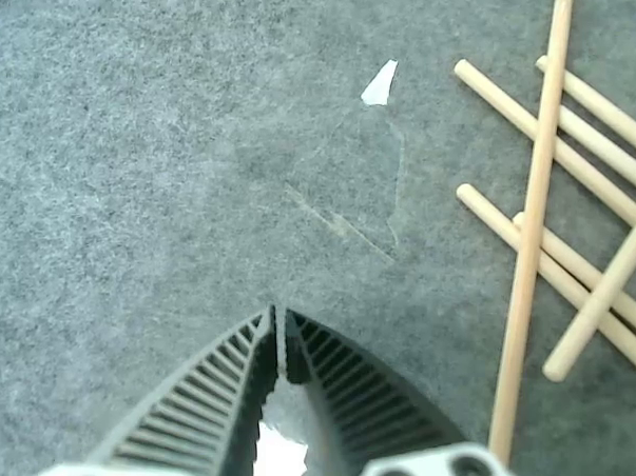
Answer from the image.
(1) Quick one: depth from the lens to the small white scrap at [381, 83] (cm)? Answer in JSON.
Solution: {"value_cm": 15.0}
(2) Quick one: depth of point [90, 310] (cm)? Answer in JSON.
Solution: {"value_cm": 15.0}
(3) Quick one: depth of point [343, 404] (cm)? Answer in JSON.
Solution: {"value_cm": 9.2}
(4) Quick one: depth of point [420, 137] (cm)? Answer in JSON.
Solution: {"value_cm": 14.8}
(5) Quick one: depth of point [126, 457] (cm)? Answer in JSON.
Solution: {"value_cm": 8.2}
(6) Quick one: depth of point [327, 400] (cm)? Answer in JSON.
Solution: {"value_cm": 9.3}
